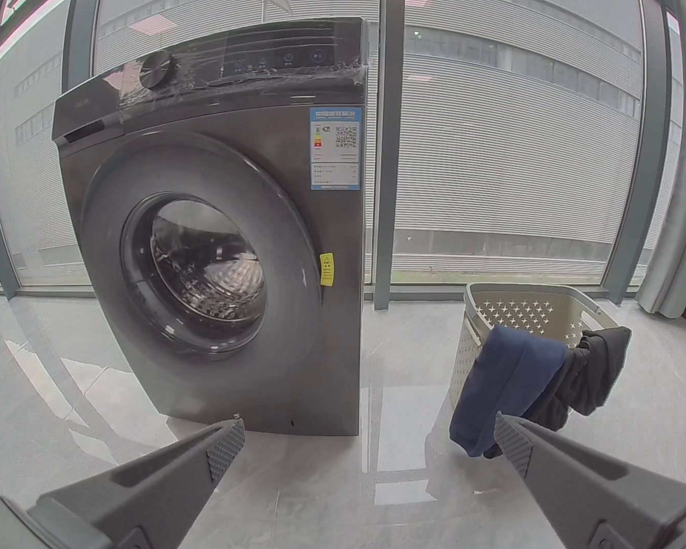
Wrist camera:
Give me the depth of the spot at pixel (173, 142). Approximately 32.3 cm.
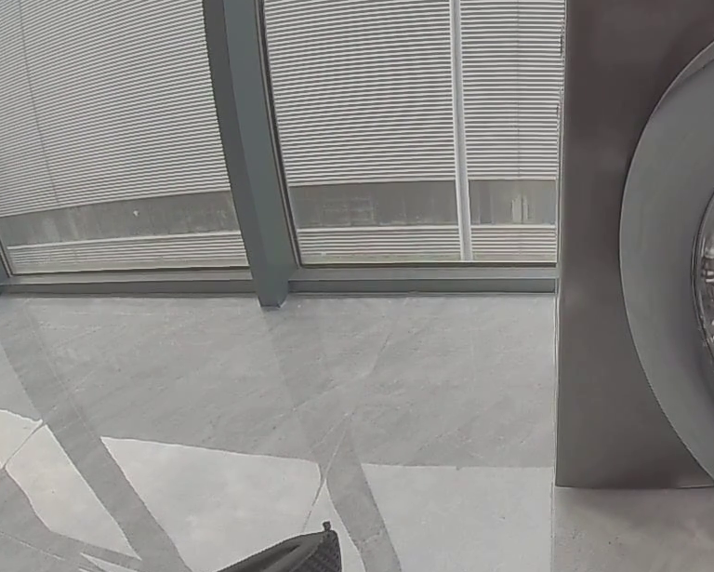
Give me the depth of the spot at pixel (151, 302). Approximately 166.2 cm.
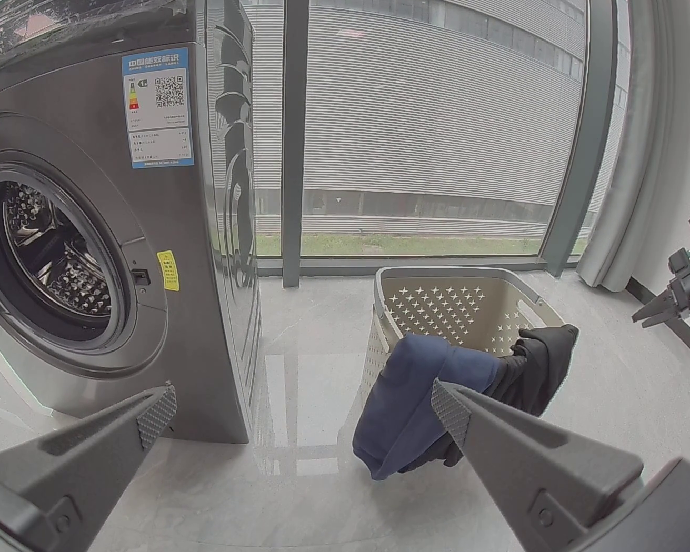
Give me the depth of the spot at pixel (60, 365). Approximately 34.1 cm.
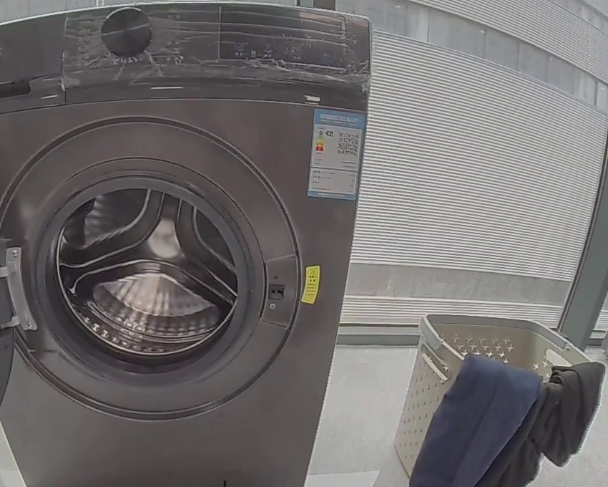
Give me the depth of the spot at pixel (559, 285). Approximately 174.1 cm.
